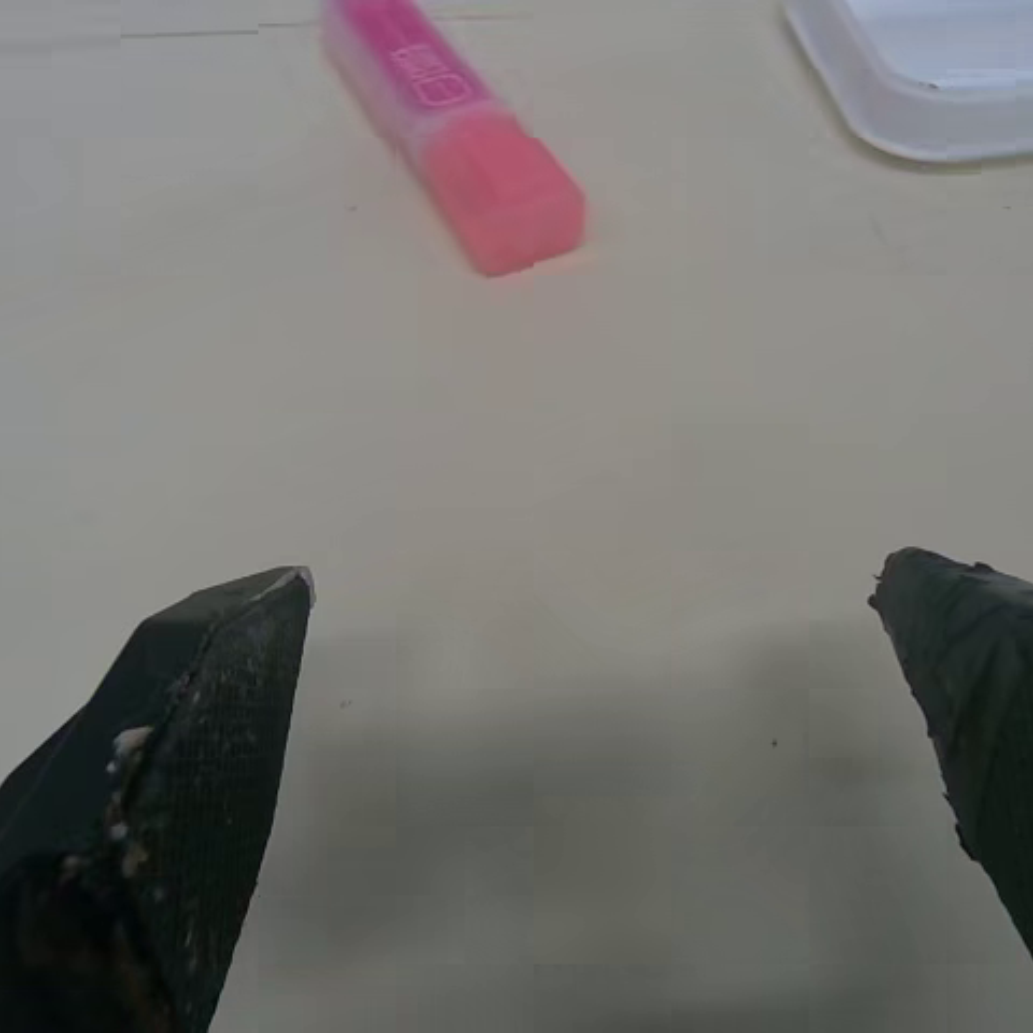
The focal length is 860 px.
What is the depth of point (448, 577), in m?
0.136
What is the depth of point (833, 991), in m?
0.097
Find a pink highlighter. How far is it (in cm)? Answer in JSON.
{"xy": [502, 192], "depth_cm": 17.3}
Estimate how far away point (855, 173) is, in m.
0.205
